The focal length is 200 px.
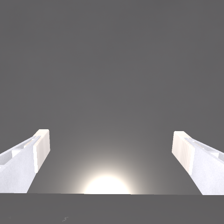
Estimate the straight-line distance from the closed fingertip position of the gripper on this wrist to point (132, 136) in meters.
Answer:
0.032

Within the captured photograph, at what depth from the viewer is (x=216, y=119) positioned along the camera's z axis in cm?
20.3

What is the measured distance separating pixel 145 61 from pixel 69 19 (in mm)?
100

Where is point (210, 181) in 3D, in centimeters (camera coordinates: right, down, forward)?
(5.8, 4.1, 12.0)

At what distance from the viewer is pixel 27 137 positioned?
19.6 centimetres

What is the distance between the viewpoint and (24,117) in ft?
0.658

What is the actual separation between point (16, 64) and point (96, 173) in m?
0.145

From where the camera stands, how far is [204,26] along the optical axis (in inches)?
8.92

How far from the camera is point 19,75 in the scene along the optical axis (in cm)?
21.1

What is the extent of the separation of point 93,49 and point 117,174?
135 millimetres

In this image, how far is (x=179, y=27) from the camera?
226mm

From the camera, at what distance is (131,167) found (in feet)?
0.628

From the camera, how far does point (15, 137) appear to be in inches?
7.71

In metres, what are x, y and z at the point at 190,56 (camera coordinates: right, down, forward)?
(0.084, -0.060, 0.218)

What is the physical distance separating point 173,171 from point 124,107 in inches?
3.05

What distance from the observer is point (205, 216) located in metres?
0.059

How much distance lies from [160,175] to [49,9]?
0.220m

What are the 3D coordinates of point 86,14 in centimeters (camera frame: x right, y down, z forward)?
(-3.0, -11.4, 22.8)

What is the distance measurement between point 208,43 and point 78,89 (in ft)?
0.494
